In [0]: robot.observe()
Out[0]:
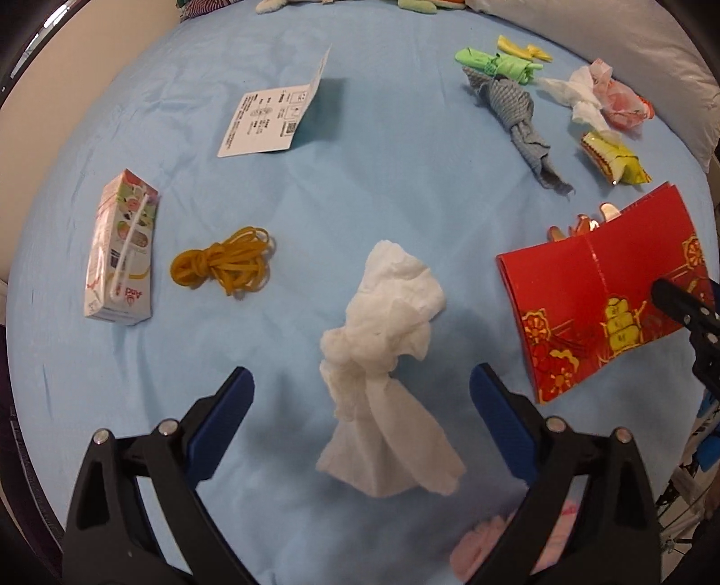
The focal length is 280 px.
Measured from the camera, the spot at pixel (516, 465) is 6.8 centimetres away.
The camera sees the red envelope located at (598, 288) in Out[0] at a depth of 13.1 centimetres.
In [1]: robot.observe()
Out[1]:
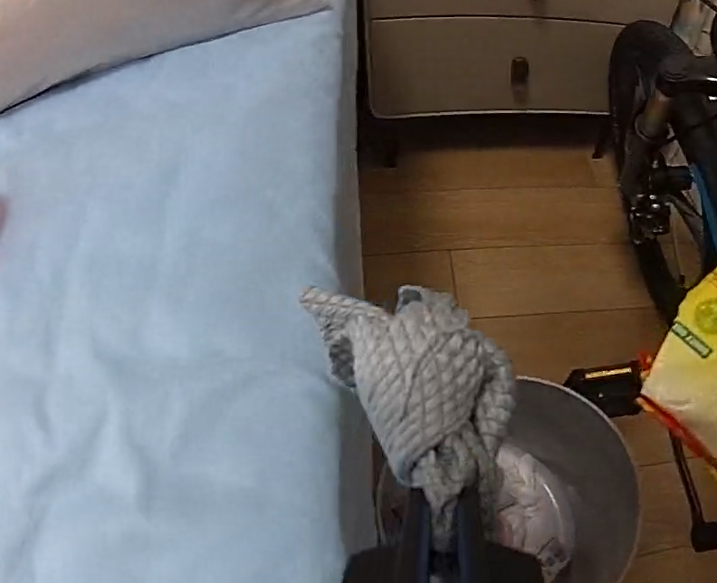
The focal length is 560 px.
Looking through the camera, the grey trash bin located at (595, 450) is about 48.7 centimetres away.
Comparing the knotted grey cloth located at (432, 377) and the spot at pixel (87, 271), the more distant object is the spot at pixel (87, 271).
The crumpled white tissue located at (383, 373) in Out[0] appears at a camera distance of 12.0 centimetres.
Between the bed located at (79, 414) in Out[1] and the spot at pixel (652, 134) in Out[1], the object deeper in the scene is the spot at pixel (652, 134) in Out[1].
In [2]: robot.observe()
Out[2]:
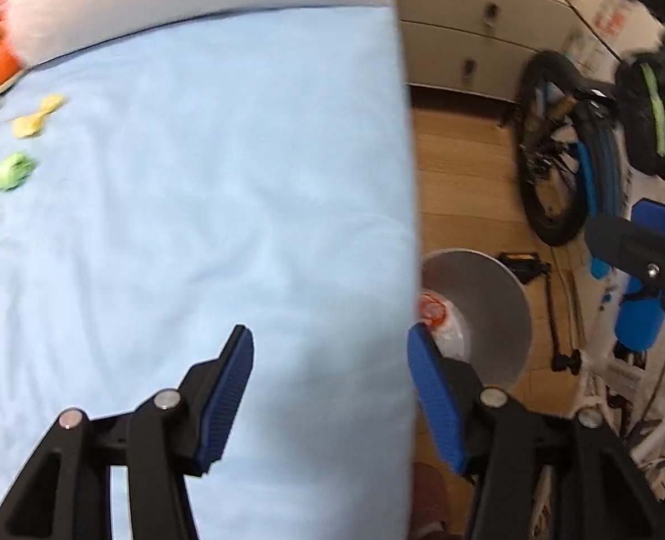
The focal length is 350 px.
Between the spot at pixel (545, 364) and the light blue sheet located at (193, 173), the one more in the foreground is the light blue sheet located at (193, 173).
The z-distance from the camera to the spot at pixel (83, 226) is 23.0 centimetres.
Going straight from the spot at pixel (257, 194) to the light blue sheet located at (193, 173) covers 5.9 centimetres.
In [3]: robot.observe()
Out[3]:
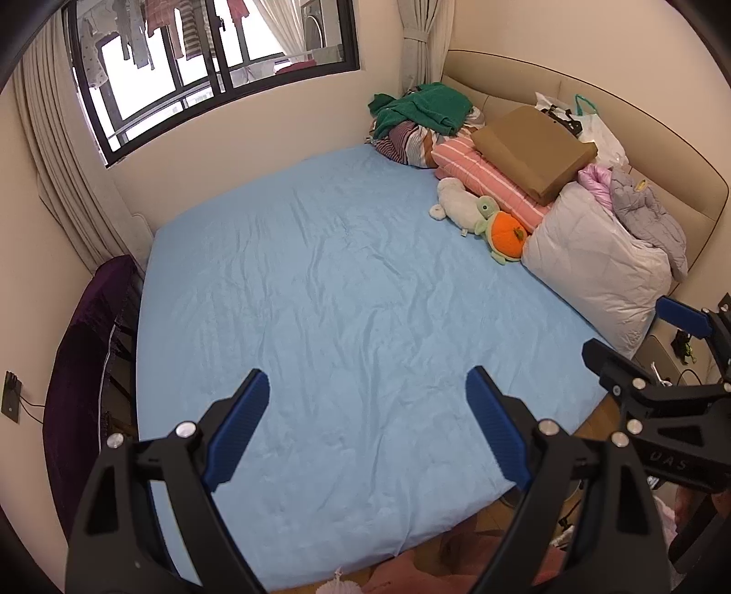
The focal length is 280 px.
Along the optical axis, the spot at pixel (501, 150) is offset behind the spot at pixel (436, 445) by 28.0 centimetres.
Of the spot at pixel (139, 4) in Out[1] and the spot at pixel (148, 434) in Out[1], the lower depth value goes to the spot at pixel (148, 434) in Out[1].
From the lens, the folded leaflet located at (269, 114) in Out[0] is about 19.9 centimetres away.
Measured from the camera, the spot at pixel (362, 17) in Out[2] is 33.2 centimetres away.
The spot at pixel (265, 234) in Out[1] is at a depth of 30.6 centimetres.
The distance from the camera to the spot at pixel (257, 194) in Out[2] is 24.3 centimetres.
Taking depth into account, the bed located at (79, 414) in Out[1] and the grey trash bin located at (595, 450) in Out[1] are 45.0 centimetres apart.
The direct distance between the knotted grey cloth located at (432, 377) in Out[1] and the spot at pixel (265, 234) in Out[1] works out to 20.8 centimetres.
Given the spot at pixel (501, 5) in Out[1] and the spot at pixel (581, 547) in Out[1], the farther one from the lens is the spot at pixel (501, 5) in Out[1].
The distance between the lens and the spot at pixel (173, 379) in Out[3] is 69.8 centimetres.
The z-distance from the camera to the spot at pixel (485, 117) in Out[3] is 123.7 centimetres.
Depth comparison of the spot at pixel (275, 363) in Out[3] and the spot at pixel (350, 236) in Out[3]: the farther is the spot at pixel (350, 236) in Out[3].
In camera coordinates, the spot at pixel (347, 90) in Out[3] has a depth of 131.1 centimetres.
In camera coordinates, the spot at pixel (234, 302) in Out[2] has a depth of 22.0 centimetres.
